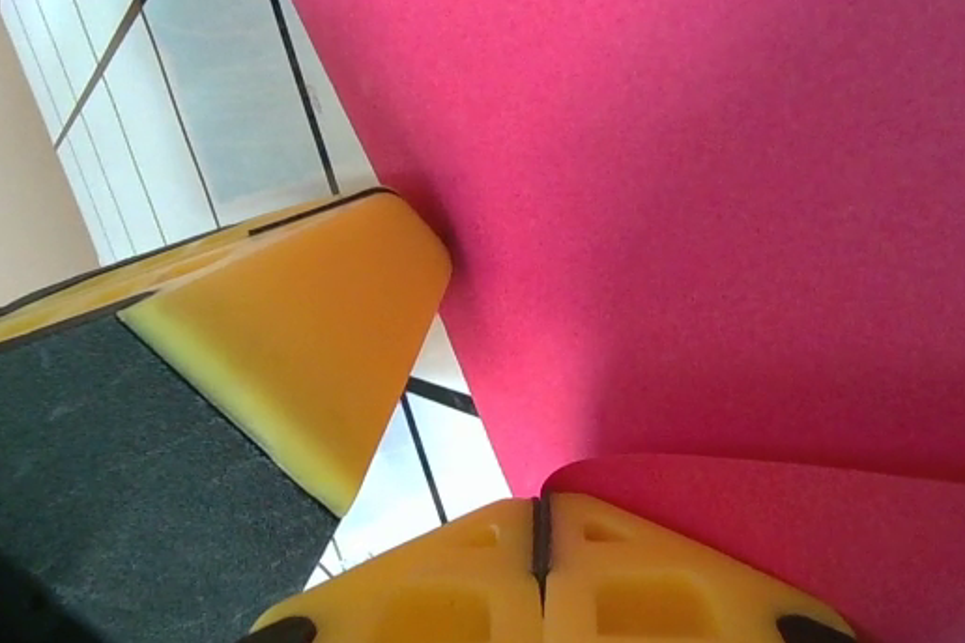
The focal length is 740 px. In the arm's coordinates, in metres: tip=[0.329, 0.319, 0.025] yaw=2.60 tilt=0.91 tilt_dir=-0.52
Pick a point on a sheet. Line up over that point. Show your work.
Sheet: pixel (734, 146)
Spot straight below the gripper: (610, 495)
Error right in the image: about 0.014 m
Error up in the image: about 0.052 m
Image right, in the arm's axes = (cos(yaw), sin(yaw)) = (cos(2.60), sin(2.60)) = (-0.857, 0.516)
Image up, in the arm's axes = (-sin(yaw), cos(yaw)) = (-0.516, -0.857)
Move = error right * image right + error up * image up = 0.014 * (-0.857, 0.516) + 0.052 * (-0.516, -0.857) = (-0.039, -0.037) m
Goal = tip + move = (0.329, 0.319) + (-0.039, -0.037) = (0.290, 0.282) m
Length of the move = sqrt((-0.039)^2 + (-0.037)^2) = 0.054 m
Already lined up (within 0.02 m)? 0.054 >= 0.02, so no
